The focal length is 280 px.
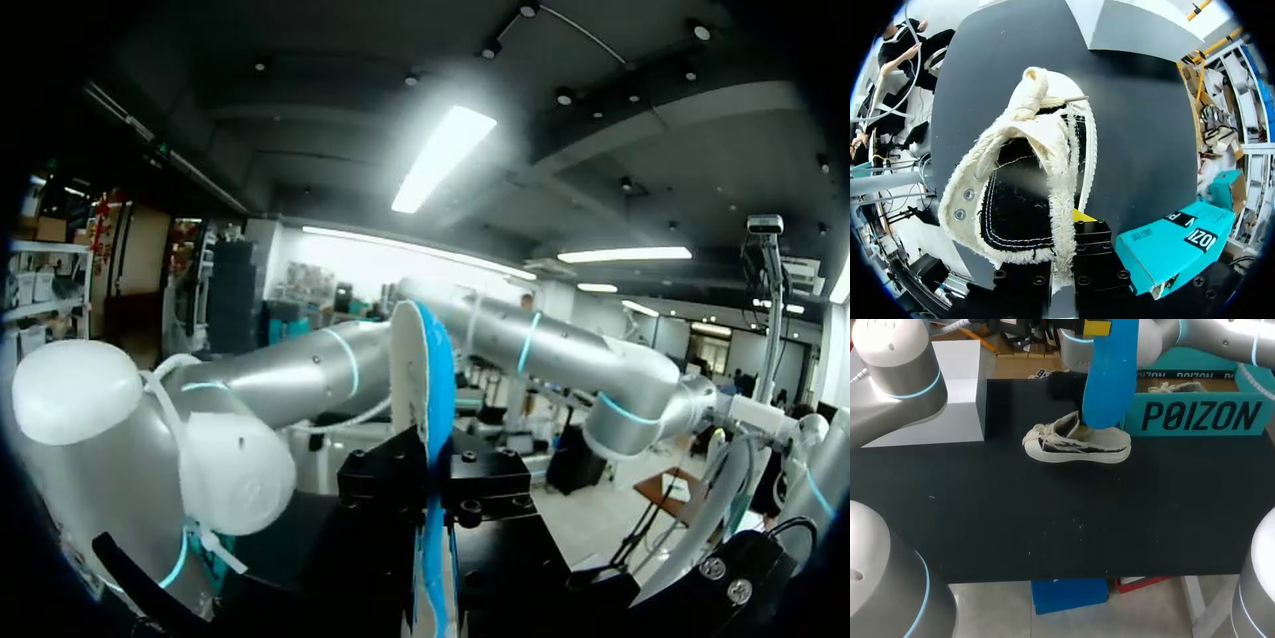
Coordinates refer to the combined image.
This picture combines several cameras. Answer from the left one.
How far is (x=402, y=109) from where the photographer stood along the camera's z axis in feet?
6.38

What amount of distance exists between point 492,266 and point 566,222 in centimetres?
178.0

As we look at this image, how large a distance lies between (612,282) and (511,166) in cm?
403.8

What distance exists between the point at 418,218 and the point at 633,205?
137.42 inches

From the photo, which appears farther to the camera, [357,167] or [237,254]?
[357,167]

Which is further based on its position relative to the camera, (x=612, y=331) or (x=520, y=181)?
(x=612, y=331)

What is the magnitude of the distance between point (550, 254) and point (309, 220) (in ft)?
14.28

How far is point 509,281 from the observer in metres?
5.38

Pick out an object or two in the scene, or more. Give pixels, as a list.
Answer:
- upright insole (428, 385)

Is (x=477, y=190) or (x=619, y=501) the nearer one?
(x=619, y=501)

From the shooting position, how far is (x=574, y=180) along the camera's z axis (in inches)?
92.68

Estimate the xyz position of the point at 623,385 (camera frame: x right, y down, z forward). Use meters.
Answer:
(0.283, 0.088, 0.340)

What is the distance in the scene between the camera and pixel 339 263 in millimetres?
4750

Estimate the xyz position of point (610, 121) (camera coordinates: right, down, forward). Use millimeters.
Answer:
(1215, -1404, 1239)

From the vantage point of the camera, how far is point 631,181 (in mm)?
2205

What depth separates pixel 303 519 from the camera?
1.740 ft

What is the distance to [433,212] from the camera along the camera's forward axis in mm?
4306

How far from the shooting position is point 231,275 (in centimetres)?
137.3
